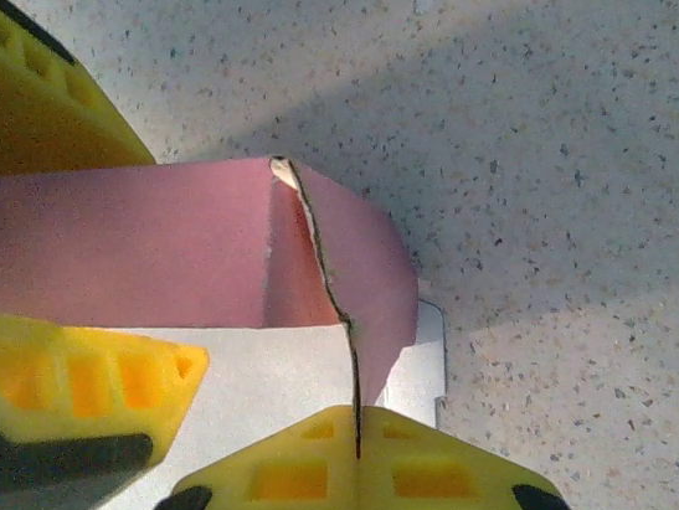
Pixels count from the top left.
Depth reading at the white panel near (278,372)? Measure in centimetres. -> 22
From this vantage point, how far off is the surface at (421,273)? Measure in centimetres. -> 20
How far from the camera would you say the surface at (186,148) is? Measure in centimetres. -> 23
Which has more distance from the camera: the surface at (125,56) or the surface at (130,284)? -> surface at (125,56)
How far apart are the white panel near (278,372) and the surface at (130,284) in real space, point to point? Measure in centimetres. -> 14
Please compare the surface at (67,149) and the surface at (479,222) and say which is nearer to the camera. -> surface at (67,149)
